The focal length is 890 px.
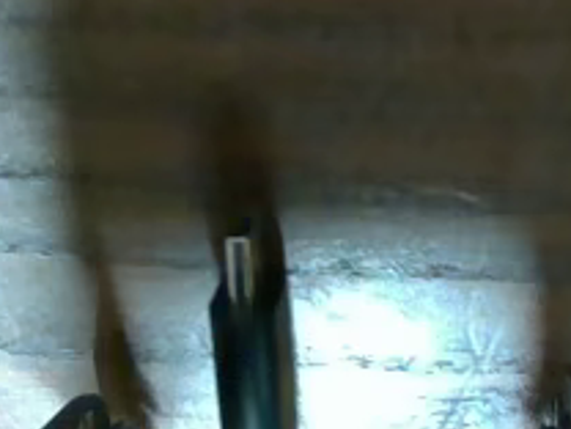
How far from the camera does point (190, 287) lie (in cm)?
9.4

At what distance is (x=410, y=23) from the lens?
0.08 m

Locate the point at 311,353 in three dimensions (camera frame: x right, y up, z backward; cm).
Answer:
(0.3, -1.5, -9.8)

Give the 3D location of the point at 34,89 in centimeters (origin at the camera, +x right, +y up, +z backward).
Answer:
(-2.4, 1.2, -8.4)

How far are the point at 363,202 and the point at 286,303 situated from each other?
14mm

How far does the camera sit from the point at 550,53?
0.08m

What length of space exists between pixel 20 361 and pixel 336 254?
3.7 cm

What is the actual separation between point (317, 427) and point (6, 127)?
1.86 inches

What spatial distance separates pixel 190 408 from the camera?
10.2 centimetres

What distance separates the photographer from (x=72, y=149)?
0.09m

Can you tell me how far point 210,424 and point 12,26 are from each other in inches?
1.93

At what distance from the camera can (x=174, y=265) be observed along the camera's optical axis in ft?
0.31

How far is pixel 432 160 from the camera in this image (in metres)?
0.09

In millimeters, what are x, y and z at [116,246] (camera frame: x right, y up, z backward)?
(-17, -3, -92)

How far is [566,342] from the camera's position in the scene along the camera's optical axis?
96 mm

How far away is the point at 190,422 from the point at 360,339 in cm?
2.2

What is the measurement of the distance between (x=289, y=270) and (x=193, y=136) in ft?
0.06

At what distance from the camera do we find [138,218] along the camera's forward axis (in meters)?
0.09
